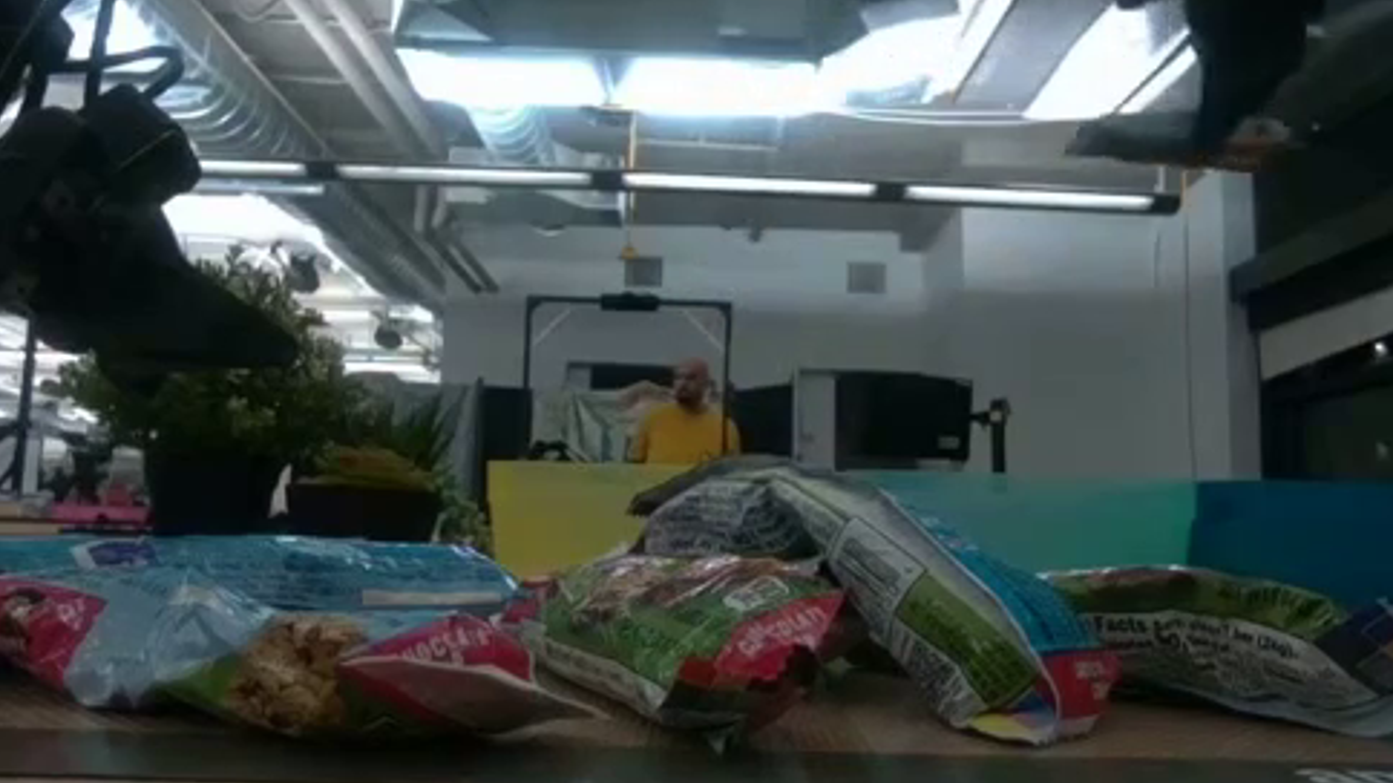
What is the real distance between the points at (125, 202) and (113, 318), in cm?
7.7
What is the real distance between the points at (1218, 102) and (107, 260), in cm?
55.3
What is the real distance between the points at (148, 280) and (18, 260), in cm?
7.6
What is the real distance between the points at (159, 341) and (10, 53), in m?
0.145
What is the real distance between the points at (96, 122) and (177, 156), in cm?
10.3
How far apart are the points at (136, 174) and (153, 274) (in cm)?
5.6
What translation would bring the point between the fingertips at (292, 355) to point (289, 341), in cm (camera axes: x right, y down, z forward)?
0.1, -0.6, -0.5
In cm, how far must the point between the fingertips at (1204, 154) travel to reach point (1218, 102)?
3.0
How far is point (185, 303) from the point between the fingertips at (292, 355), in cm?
4.7
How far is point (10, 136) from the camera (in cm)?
32.7
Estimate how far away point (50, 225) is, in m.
0.357
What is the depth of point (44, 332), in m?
0.412
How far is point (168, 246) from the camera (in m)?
0.399
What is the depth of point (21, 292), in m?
0.378
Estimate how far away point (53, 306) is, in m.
0.407
